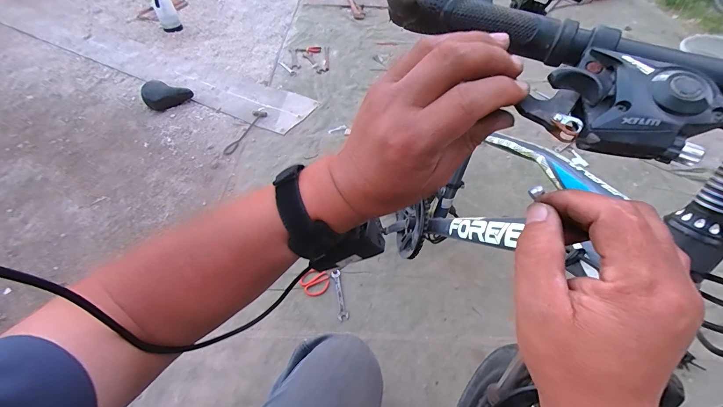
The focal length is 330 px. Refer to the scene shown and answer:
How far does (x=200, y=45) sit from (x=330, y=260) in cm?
232.5

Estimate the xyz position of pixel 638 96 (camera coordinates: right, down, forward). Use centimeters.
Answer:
(15.2, -5.8, 17.8)

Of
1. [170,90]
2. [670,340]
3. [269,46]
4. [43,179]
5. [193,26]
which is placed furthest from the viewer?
[193,26]

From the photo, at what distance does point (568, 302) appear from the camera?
0.549ft

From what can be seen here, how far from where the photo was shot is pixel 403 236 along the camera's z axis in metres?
0.871

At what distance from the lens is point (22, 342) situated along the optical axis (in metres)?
0.196

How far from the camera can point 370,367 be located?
1.514ft

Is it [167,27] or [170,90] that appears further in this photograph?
[167,27]

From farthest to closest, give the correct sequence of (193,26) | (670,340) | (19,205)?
(193,26)
(19,205)
(670,340)

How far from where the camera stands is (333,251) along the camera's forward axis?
30.1 cm

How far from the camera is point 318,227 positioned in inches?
9.84

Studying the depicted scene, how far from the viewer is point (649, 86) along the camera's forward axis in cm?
17.8

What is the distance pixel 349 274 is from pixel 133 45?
232.5cm

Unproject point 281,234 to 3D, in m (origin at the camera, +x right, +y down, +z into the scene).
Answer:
(-0.062, 0.024, 0.253)

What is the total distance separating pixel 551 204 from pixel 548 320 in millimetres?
67

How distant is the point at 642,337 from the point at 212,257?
0.869 feet

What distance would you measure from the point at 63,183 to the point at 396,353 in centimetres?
151.0

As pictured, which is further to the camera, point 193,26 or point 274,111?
point 193,26

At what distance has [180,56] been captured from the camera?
2.030m

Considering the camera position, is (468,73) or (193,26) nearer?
(468,73)

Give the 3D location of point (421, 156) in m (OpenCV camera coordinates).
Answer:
(0.036, -0.029, 0.196)

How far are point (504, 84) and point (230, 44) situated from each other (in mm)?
2296

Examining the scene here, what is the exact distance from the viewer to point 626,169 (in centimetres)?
125.3
